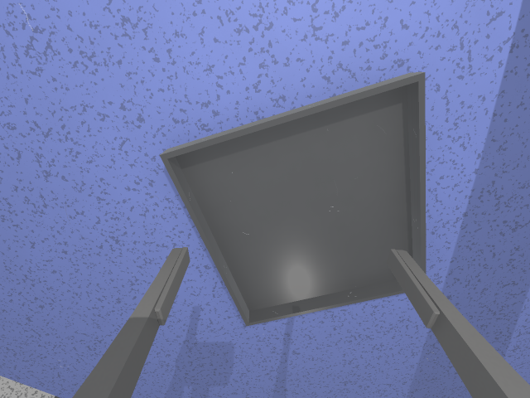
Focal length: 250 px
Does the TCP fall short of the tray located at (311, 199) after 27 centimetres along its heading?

No

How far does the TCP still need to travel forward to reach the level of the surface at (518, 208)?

13.9 centimetres

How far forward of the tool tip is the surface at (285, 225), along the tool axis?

13.2 centimetres

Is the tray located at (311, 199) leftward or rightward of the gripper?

Right

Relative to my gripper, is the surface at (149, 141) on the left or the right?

Left

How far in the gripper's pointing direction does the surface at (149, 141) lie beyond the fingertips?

13.4 centimetres

